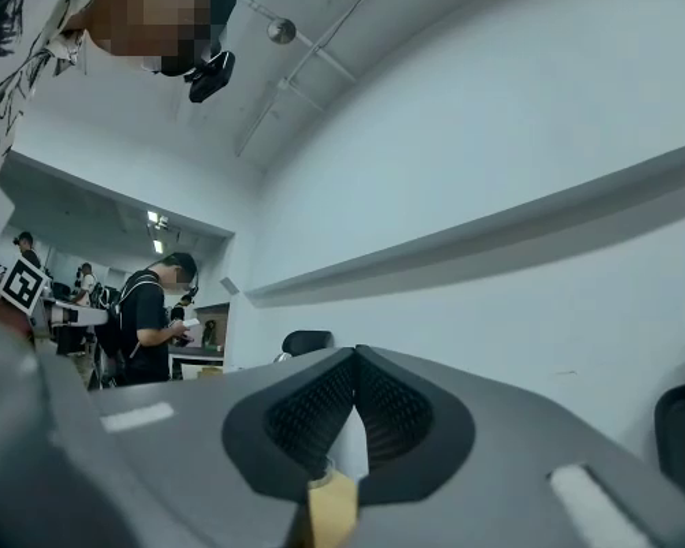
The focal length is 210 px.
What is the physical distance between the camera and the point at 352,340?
104.5 cm

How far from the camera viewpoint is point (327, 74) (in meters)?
1.259

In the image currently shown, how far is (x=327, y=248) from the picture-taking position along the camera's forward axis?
3.590ft

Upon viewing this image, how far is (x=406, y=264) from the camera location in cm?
89.0

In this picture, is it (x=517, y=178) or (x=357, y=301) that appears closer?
(x=517, y=178)

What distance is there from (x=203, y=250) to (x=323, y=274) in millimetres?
5306

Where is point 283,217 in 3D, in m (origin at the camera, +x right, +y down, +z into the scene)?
(-0.488, -0.455, 1.629)

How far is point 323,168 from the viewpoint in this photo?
1.327m

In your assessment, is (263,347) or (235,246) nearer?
(263,347)

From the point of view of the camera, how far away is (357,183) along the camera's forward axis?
1.013 m

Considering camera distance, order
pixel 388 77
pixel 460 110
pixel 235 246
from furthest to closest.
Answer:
pixel 235 246, pixel 388 77, pixel 460 110

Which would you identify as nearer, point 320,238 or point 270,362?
point 320,238

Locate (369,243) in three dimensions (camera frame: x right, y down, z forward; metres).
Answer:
(0.117, -0.128, 0.870)

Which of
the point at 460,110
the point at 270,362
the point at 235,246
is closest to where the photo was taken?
the point at 460,110

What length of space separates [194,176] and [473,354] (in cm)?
274.7

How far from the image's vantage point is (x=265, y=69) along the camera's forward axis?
130.5 cm

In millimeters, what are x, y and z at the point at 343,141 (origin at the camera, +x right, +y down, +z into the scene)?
(2, -882, 1212)

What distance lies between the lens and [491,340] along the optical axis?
0.588 metres

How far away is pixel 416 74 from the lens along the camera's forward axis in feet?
2.712

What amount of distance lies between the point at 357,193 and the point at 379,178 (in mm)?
142

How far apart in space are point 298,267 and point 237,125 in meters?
2.066

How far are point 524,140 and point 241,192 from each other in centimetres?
259.7

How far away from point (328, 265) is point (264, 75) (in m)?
1.950
